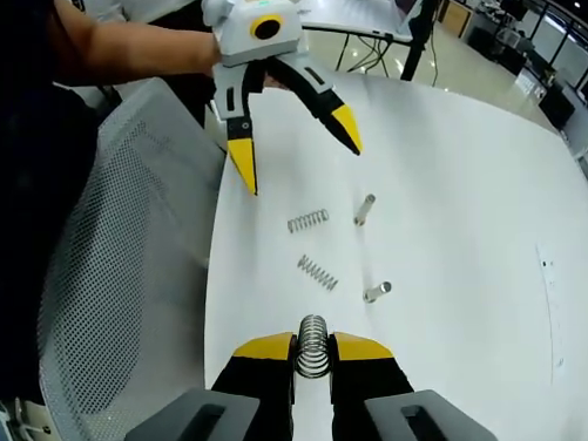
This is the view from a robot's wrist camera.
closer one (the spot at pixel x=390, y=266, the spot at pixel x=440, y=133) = spot at pixel x=390, y=266
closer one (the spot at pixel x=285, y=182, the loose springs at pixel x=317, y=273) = loose springs at pixel x=317, y=273
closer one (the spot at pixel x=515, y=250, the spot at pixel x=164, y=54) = spot at pixel x=164, y=54
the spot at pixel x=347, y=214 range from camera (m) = 0.326
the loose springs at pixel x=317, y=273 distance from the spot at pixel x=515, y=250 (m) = 0.353
